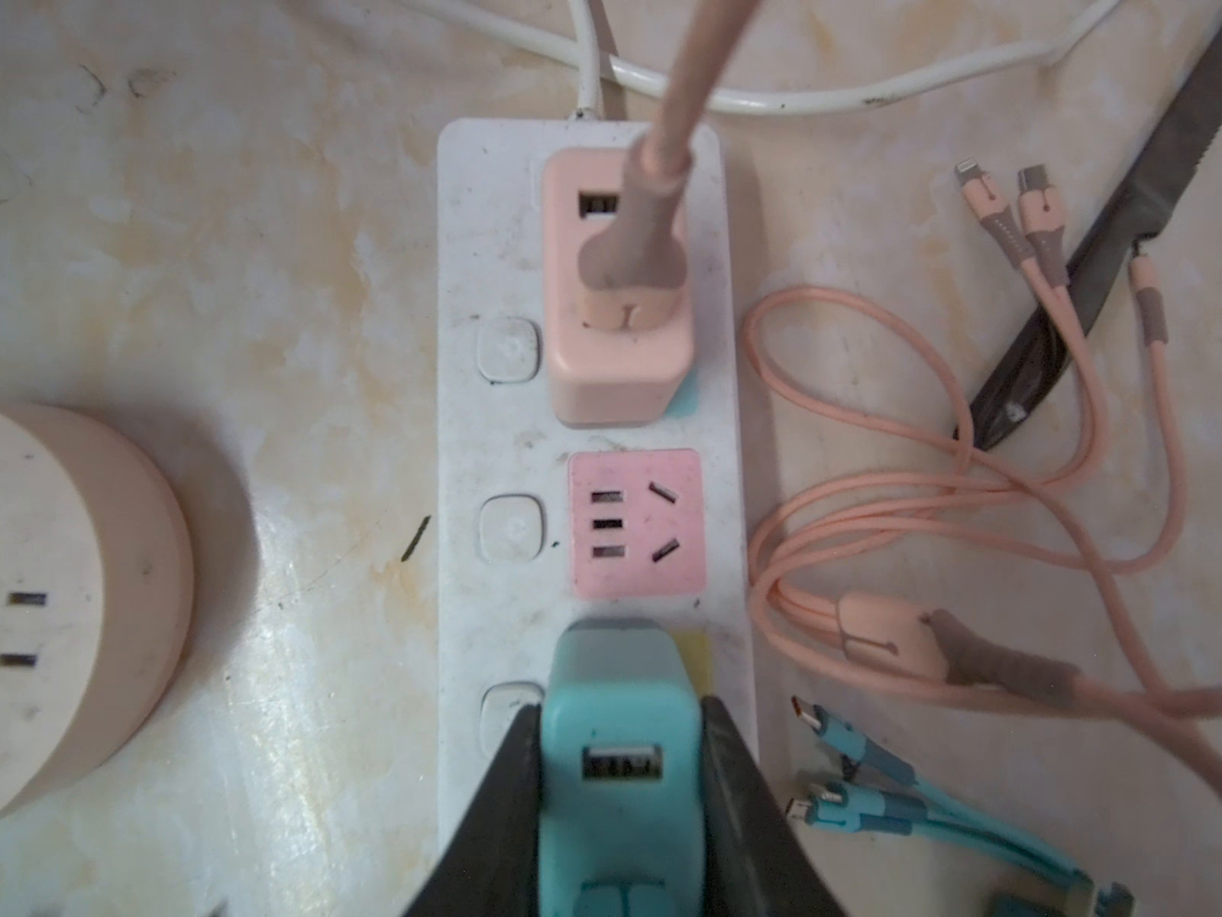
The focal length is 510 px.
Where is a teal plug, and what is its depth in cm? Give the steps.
Position in the image: (619, 714)
Edges: (542, 768), (699, 768)
Size in pixels = 699 - 542 = 157 px
Physical size ≈ 2.4 cm
Distance from the camera = focal length * physical size / size in pixels = 510 * 2.4 / 157 = 7.8 cm
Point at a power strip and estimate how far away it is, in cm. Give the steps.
Position in the image: (512, 469)
Edges: (438, 482), (740, 482)
Size in pixels = 740 - 438 = 302 px
Physical size ≈ 7.6 cm
Distance from the camera = focal length * physical size / size in pixels = 510 * 7.6 / 302 = 12.8 cm
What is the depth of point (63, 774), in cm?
12.4
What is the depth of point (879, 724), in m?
0.16
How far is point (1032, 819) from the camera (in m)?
0.16
